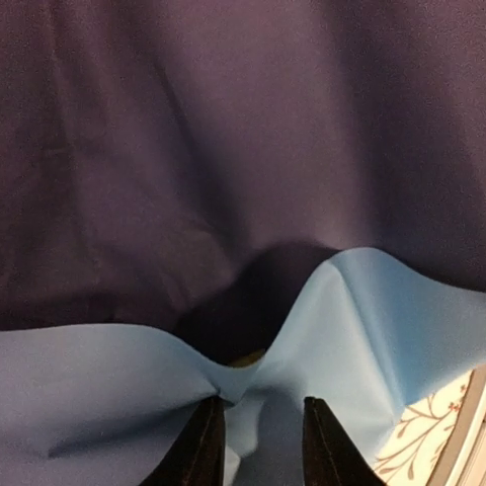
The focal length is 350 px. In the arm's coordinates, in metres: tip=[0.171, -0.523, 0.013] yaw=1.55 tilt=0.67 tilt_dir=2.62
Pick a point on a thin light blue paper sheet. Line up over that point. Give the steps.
Thin light blue paper sheet: pixel (77, 405)
Spot straight below the gripper: (263, 412)
Offset right in the image: about -0.052 m
Offset up in the image: about 0.008 m
Image right, in the arm's axes = (cos(yaw), sin(yaw)) = (cos(1.55), sin(1.55)) = (0.021, 1.000)
Image up, in the arm's axes = (-sin(yaw), cos(yaw)) = (-1.000, 0.021)
Move = offset right * image right + offset up * image up = -0.052 * (0.021, 1.000) + 0.008 * (-1.000, 0.021) = (-0.009, -0.052) m
Goal = tip + move = (0.171, -0.523) + (-0.009, -0.052) = (0.162, -0.575) m
Length of the move = sqrt((-0.009)^2 + (-0.052)^2) = 0.053 m
Already lined up (within 0.02 m)? 0.053 >= 0.02, so no
